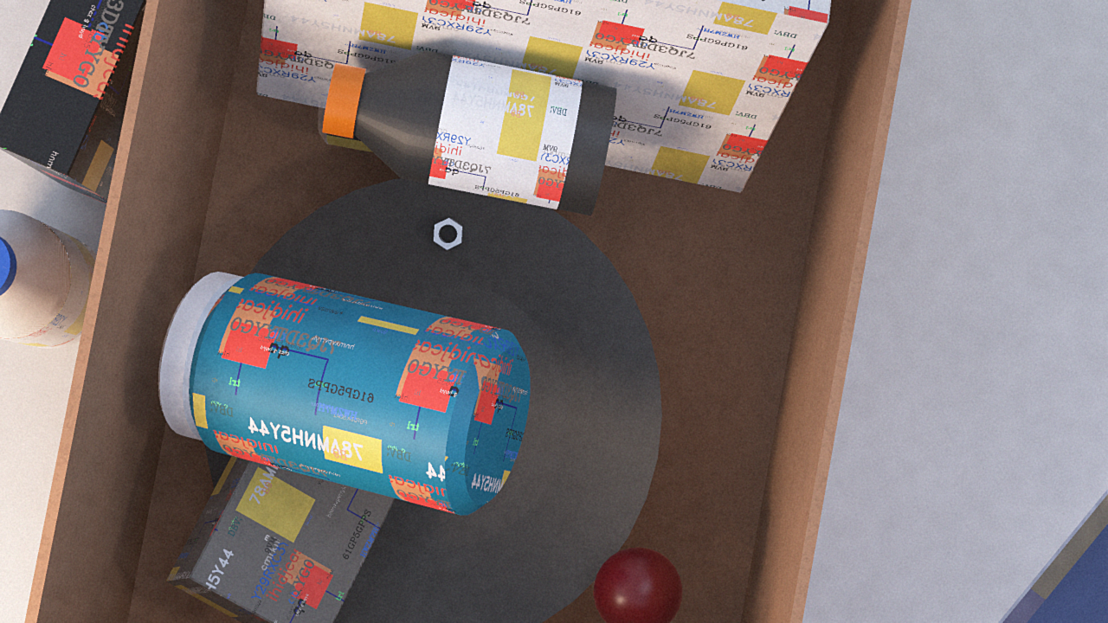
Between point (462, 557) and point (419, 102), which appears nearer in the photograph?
point (419, 102)

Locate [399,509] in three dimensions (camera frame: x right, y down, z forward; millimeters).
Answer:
(-72, 92, 1123)

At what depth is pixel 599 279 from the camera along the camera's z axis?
109.5cm

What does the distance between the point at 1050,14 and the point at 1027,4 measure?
0.039 ft

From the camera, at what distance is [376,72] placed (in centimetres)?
101.2

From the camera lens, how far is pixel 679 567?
116.0 centimetres

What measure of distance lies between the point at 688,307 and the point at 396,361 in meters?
0.232

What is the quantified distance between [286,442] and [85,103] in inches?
6.58

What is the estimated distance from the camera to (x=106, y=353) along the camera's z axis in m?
0.983

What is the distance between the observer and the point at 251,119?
117.4 cm

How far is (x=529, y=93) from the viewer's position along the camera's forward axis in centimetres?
100.1

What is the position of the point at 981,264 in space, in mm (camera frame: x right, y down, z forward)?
(208, -23, 1173)

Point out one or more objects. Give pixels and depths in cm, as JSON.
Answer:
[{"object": "bottle", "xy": [479, 127], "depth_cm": 99.5}, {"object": "ball", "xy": [638, 587], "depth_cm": 105.3}]

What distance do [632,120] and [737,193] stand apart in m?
0.132

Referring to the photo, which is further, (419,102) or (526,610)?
(526,610)

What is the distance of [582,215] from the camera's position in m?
1.171

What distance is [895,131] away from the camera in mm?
1177

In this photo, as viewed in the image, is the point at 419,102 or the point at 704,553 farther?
the point at 704,553
